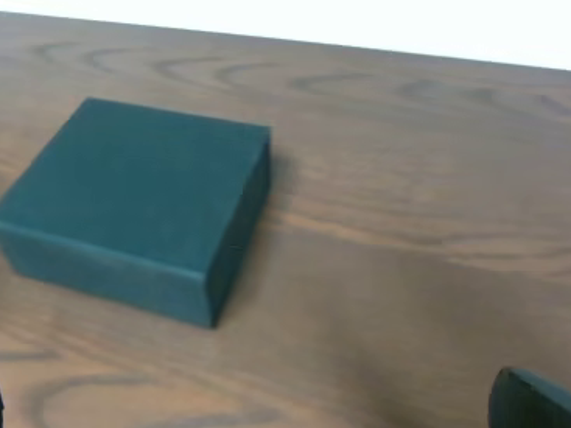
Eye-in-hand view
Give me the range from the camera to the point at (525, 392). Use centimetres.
8.7 centimetres

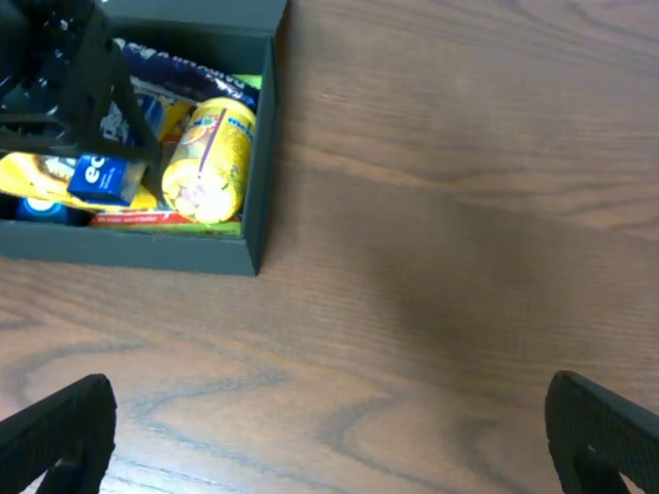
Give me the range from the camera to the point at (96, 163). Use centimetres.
28.0 centimetres

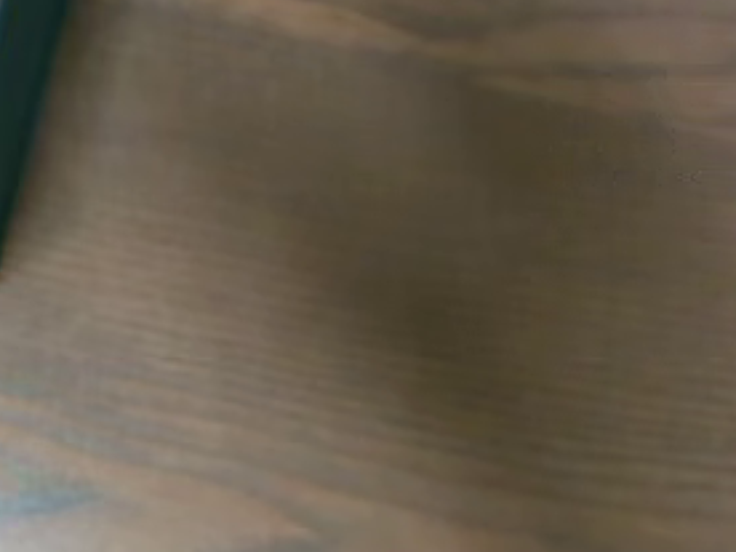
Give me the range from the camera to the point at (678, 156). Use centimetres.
36.4 centimetres

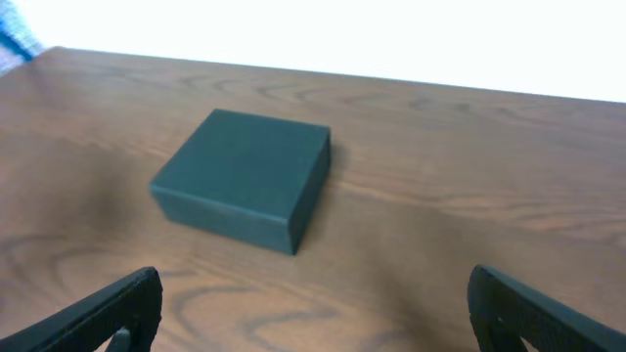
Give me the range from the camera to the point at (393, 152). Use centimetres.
54.9 centimetres

